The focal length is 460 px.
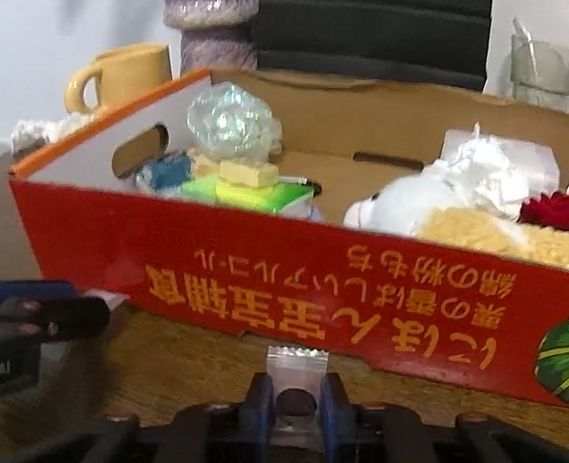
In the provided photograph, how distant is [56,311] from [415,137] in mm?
289

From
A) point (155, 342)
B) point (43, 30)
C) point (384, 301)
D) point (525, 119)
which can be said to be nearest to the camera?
point (384, 301)

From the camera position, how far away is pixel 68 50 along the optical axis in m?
0.77

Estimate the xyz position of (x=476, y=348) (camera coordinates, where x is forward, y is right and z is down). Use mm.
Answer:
(162, 73, 43)

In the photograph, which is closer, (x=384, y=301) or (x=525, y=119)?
(x=384, y=301)

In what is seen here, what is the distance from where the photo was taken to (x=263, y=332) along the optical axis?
0.647ft

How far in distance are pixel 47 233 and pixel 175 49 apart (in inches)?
21.78

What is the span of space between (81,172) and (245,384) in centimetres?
16.5

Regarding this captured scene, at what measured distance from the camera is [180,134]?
0.36 meters

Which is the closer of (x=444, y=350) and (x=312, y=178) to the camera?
(x=444, y=350)

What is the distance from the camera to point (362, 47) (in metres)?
0.46

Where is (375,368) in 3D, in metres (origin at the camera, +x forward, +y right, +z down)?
(0.189, 0.039, 0.058)

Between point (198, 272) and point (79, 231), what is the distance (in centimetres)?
6.5

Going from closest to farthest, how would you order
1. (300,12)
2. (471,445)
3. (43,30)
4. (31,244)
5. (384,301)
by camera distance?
1. (471,445)
2. (384,301)
3. (31,244)
4. (300,12)
5. (43,30)

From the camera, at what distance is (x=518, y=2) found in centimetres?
46.0

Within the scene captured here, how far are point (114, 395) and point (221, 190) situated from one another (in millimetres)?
128

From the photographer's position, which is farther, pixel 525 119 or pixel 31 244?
pixel 525 119

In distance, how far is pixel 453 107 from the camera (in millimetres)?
330

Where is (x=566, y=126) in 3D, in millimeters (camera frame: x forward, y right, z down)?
(302, 214, -86)

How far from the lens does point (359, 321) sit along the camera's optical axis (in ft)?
0.57

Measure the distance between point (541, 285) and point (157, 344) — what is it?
0.16m

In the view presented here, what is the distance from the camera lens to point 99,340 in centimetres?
20.8

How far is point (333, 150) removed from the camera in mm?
385
